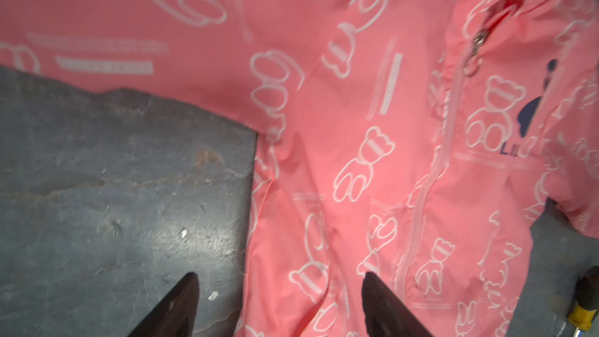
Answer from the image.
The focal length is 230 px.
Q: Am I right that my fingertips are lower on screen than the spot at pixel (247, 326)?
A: no
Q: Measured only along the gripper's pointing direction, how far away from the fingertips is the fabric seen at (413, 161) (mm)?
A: roughly 120 millimetres
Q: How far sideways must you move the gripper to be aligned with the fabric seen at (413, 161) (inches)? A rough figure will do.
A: 5 inches to the right
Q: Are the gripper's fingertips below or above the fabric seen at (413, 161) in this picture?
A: below
